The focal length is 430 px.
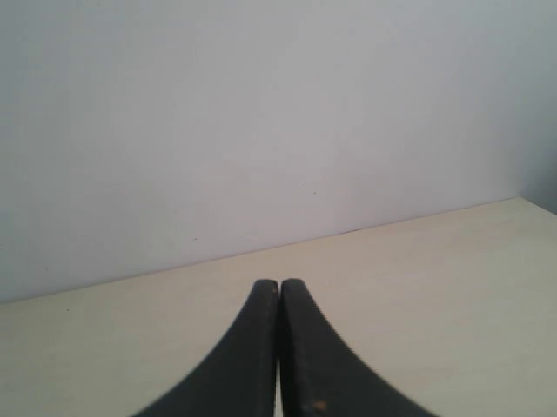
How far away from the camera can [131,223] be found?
0.681 metres

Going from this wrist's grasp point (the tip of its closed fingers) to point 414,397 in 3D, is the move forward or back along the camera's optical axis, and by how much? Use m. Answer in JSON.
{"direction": "forward", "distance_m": 0.257}

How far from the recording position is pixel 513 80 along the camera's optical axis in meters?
0.669

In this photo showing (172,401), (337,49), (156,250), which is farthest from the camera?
(156,250)

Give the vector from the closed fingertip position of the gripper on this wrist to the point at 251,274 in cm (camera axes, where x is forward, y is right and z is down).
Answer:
(51.5, -4.0, 9.0)

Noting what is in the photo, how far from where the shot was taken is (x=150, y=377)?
1.515ft

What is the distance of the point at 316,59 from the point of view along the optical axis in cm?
62.1

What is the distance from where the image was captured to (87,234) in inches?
26.70

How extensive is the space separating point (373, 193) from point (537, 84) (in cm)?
30.2

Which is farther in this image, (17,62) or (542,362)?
(17,62)

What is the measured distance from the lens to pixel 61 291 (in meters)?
0.709

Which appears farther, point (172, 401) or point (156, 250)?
point (156, 250)

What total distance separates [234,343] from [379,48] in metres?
0.613

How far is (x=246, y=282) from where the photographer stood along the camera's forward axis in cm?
61.5

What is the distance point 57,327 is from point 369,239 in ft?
1.536

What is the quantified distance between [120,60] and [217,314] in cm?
36.7

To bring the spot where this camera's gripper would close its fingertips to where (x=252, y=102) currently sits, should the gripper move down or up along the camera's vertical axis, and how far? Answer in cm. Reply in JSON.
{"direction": "up", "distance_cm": 16.5}

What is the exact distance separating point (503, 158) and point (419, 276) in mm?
300

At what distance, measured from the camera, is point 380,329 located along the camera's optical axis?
0.469m

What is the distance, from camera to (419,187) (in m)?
0.718

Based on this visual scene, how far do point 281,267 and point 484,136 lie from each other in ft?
1.277

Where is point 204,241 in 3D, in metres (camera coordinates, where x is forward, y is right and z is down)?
(0.706, -0.119, 0.081)

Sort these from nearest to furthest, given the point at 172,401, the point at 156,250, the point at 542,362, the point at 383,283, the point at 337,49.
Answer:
the point at 172,401
the point at 542,362
the point at 383,283
the point at 337,49
the point at 156,250

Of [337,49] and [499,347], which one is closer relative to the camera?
[499,347]

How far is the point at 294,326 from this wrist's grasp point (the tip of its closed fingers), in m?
0.030

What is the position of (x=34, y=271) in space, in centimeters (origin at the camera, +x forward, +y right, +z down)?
(68.9, -38.6, 12.7)

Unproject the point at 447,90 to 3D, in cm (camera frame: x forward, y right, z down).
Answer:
(66.3, 26.2, -15.5)
